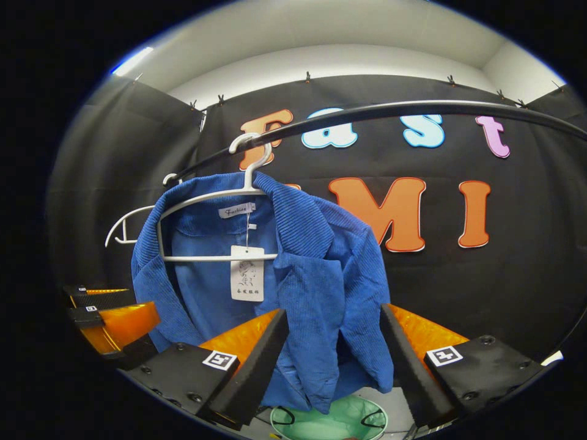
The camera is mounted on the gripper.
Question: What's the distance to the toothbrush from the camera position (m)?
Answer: not in the image

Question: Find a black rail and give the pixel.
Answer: x=402, y=110

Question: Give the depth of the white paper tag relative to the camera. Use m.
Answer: 0.280 m

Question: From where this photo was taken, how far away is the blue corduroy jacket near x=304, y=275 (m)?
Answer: 0.248 m

